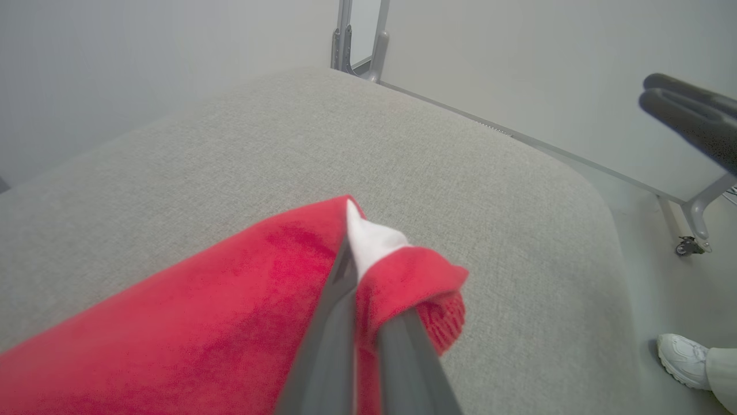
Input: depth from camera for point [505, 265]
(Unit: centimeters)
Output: 21.4 centimeters
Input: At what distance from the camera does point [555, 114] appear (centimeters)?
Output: 84.7 centimeters
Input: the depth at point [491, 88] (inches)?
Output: 34.5 inches
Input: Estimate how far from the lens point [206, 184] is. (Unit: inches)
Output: 8.2 inches
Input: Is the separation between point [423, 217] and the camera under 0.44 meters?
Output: yes
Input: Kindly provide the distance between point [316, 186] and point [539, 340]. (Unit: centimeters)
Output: 19.1 centimeters
